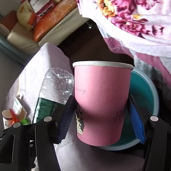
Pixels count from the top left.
1. Give your best guess for how wide the upright pink paper cup at 102,105 is. Report lengths in centimetres. Round it.
5 cm
2. For this image, determine the depth of the carton at 19,107. Report lengths in centimetres. Round it.
33 cm
3. Given the upright pink paper cup at 102,105 and the sofa at 40,25, return the one closer to the camera.
the upright pink paper cup
